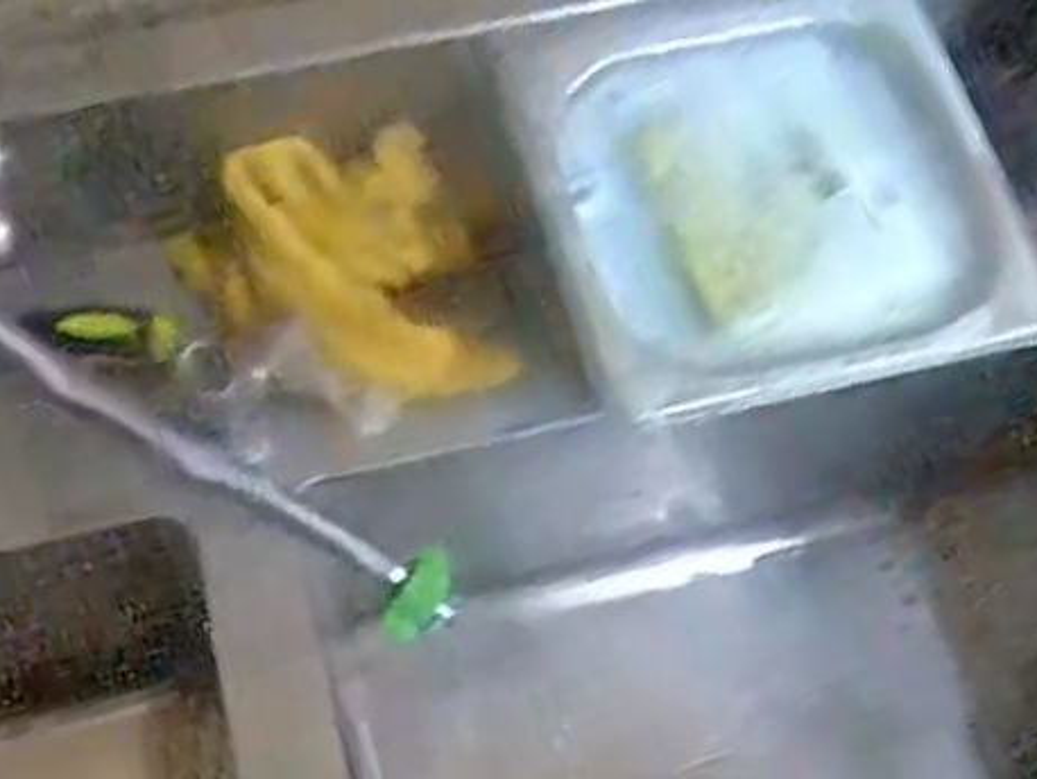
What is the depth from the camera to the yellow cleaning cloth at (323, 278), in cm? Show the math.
Edges: (167, 251), (475, 251)
Actual size across the line of sight ≈ 12.7 cm
Apparent size = 475 − 167 = 308 px
Focal length ≈ 1350 px
Depth = focal length × actual size ÷ apparent size = 1350 × 12.7 ÷ 308 = 55.7 cm
